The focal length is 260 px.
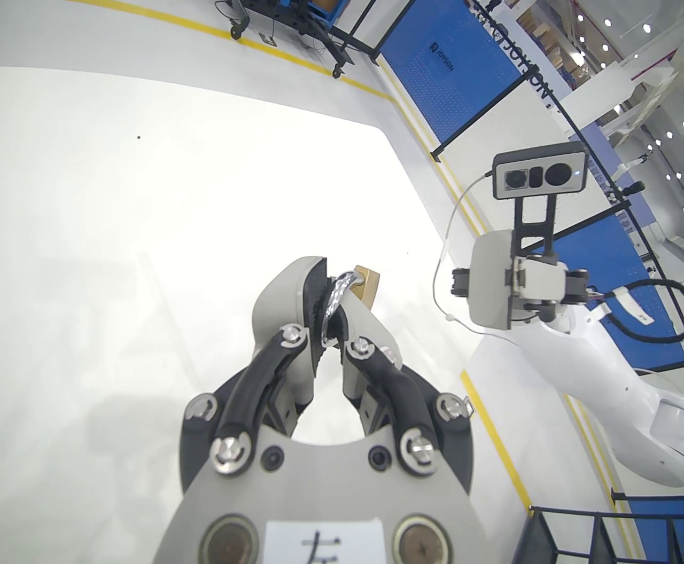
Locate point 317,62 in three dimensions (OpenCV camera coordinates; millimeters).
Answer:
(-123, -1849, 2073)

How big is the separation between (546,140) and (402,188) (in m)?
2.474

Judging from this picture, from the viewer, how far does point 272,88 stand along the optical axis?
5.176 ft

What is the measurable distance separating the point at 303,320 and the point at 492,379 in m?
2.139

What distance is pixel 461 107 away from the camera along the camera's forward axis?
2.467 metres

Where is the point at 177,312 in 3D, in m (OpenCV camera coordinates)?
(-0.147, 0.029, 0.238)

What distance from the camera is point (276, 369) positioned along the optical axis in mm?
82

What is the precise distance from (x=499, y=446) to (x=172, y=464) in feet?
6.731

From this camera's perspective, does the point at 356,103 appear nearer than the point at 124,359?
No

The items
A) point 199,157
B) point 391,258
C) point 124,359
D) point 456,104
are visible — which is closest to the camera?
point 124,359

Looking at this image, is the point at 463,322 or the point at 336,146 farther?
the point at 463,322

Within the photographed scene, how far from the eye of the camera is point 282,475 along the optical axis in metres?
0.056

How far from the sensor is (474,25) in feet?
6.985

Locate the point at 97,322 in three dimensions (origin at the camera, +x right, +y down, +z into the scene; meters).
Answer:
(-0.192, 0.034, 0.199)

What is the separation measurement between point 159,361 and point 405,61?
11.686 feet

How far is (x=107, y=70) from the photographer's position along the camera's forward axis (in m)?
0.980

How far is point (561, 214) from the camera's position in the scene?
220.6 cm

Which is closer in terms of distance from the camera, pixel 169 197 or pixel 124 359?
pixel 124 359

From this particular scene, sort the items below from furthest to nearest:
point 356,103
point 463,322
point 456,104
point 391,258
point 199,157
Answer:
point 456,104 > point 356,103 > point 463,322 > point 391,258 > point 199,157

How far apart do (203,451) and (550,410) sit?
10.413ft

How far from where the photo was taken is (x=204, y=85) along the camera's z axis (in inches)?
49.66

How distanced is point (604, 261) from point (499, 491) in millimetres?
2079

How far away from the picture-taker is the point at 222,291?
0.270 metres
